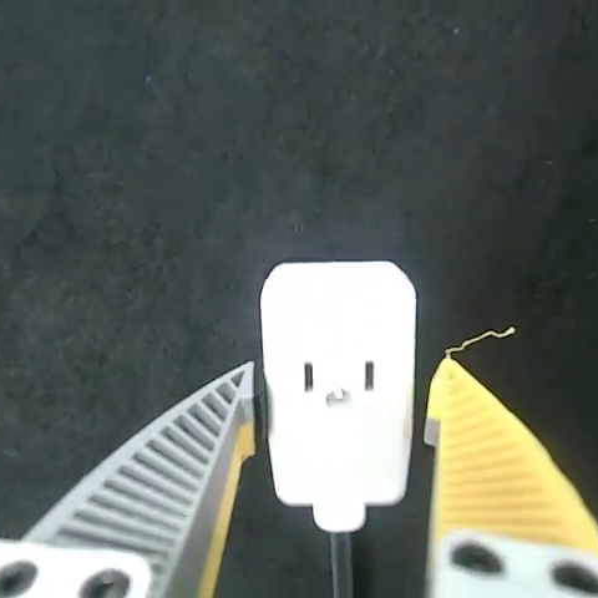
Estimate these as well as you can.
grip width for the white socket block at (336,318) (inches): 1.1
